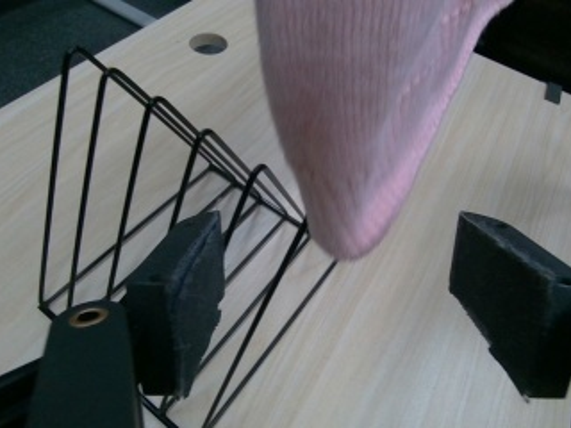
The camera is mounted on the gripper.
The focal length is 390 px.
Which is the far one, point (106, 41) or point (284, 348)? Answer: point (106, 41)
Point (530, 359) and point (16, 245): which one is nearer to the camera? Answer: point (530, 359)
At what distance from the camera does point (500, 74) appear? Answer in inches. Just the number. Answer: 21.5
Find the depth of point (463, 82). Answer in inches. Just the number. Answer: 20.6
